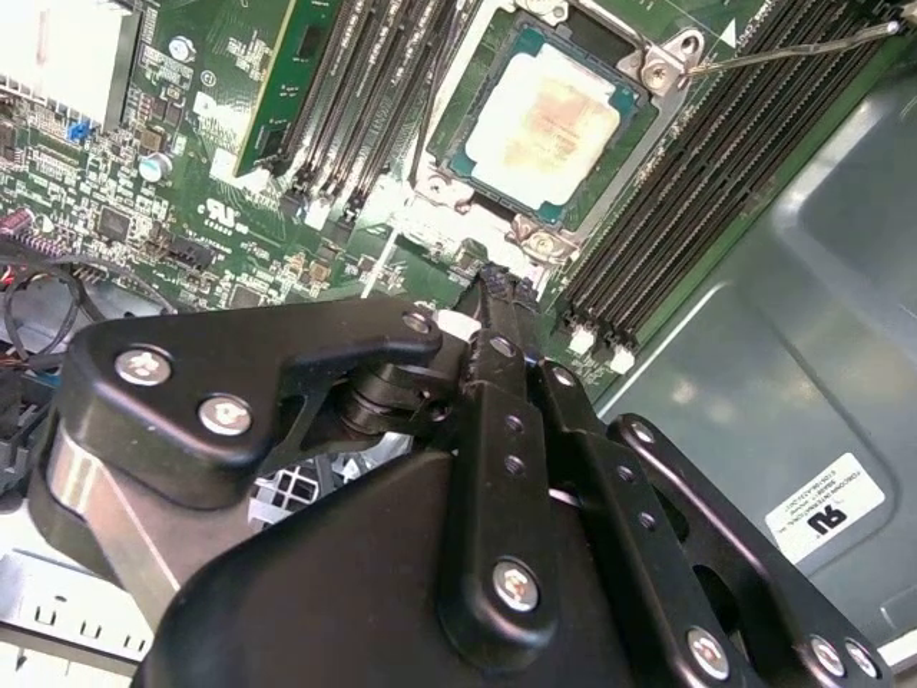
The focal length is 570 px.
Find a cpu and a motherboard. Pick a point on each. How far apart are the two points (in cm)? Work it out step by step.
Cpu: at (552, 126), depth ≈ 19.4 cm
Motherboard: at (165, 172), depth ≈ 21.3 cm
Difference across the image ≈ 14.3 cm
Depth difference = 21.3 − 19.4 = 1.9 cm
Straight-line distance = √(difference across the image² + depth difference²) = √(14.3² + 1.9²) = 14.4 cm
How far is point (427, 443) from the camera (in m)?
0.112
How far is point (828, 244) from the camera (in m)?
0.184
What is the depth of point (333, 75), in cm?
19.2
